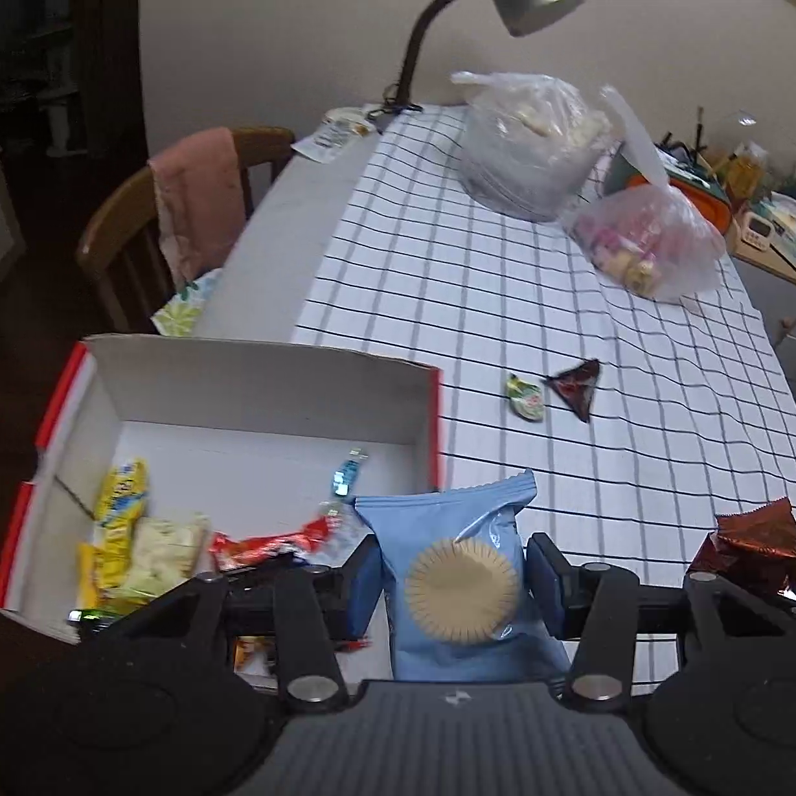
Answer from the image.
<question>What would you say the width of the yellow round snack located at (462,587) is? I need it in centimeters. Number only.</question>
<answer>3.2</answer>
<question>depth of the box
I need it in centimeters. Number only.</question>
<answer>39.1</answer>
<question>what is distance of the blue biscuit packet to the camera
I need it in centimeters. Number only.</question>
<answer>15.0</answer>
